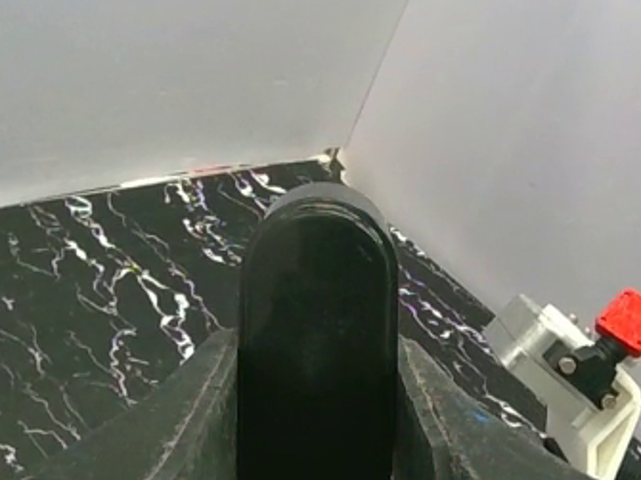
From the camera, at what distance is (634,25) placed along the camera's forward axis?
78.0 cm

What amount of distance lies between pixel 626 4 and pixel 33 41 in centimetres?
59.5

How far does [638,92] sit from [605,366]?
2.019 feet

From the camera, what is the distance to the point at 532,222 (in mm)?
892

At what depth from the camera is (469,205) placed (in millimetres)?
958

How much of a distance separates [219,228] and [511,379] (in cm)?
36.9

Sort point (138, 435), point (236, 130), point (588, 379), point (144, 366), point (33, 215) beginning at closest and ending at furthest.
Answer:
1. point (138, 435)
2. point (588, 379)
3. point (144, 366)
4. point (33, 215)
5. point (236, 130)

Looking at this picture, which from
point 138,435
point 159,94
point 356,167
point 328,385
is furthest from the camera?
point 356,167

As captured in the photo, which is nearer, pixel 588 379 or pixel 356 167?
pixel 588 379

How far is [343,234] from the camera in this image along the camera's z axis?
125 mm

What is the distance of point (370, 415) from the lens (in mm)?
129

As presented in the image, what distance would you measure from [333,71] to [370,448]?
911mm

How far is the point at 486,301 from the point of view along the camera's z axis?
931 mm

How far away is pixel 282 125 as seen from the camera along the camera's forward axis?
100.5 centimetres

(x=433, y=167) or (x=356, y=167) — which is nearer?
(x=433, y=167)

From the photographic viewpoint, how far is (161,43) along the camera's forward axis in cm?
79.9

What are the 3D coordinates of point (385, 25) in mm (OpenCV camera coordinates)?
(87, -285, 1008)

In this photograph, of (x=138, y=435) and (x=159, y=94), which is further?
(x=159, y=94)

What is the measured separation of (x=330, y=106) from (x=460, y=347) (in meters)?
0.396

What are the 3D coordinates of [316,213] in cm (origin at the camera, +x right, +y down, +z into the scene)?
(-0.1, -0.4, 12.5)

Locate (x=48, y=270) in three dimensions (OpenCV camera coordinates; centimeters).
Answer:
(-25.9, 2.9, 71.6)

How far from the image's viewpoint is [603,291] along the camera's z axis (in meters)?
0.838
